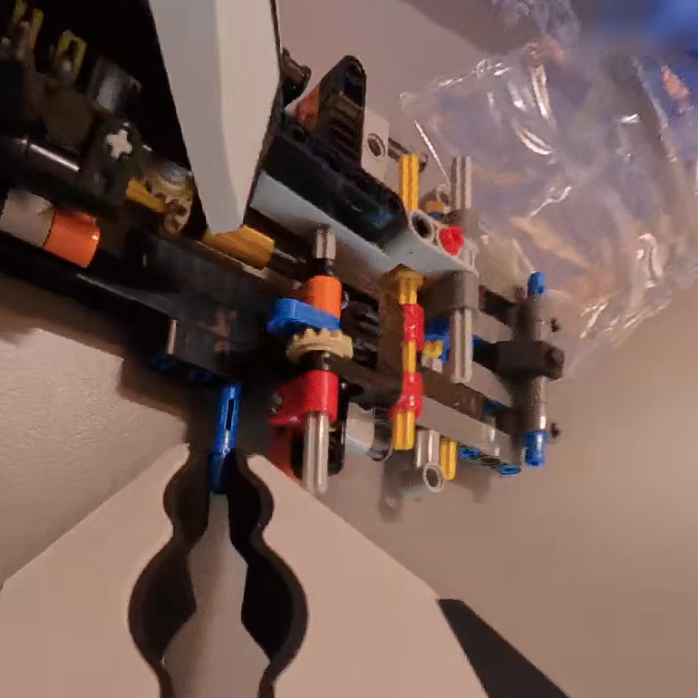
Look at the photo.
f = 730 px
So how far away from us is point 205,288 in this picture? 148 mm.
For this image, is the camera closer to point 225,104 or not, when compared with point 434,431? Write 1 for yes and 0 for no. 1
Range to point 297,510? 108 mm.
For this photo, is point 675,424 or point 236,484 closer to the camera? Point 236,484.
